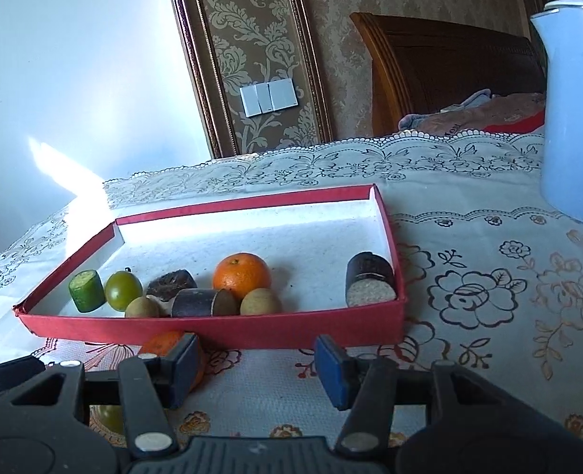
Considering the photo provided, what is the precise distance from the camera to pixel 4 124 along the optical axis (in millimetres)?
681

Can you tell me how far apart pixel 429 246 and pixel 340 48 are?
3.509 feet

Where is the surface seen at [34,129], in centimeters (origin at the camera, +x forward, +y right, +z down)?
(73.5, -68.0, -30.2)

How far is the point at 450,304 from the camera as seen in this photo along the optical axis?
221mm

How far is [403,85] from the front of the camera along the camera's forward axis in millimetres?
1137

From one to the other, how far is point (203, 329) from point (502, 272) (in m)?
0.222

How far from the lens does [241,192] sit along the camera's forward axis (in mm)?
500

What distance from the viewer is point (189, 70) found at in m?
0.838

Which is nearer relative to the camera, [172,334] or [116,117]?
[172,334]

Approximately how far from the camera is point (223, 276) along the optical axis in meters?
0.250

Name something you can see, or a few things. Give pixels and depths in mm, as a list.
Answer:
- tray (220, 331): 208 mm

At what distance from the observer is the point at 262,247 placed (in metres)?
0.339

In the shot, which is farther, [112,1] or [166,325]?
[112,1]

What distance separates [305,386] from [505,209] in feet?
0.927

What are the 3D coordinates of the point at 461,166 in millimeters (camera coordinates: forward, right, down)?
(463, 248, -102)

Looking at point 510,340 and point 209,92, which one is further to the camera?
point 209,92

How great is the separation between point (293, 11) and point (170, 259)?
944 millimetres

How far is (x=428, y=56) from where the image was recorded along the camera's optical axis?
121.9 cm
